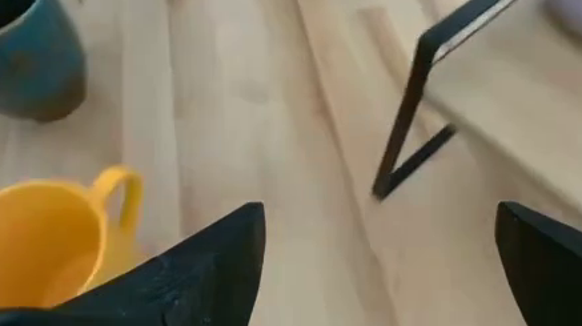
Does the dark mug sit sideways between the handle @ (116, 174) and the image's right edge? no
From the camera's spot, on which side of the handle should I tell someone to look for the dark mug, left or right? left
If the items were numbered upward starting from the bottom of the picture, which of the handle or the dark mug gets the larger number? the dark mug
